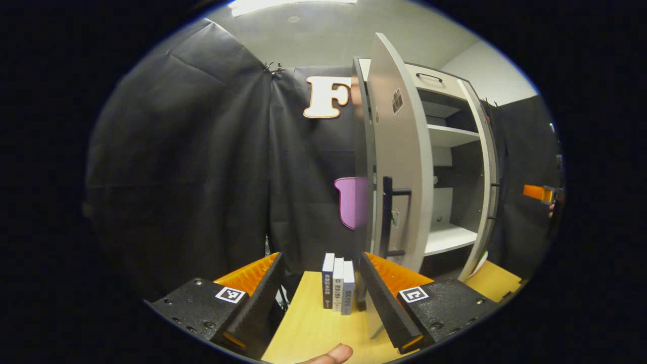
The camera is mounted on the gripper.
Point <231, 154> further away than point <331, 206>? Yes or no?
No

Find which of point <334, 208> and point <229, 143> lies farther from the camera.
Point <334, 208>

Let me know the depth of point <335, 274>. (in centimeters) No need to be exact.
About 47 cm

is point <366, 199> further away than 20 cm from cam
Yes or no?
Yes

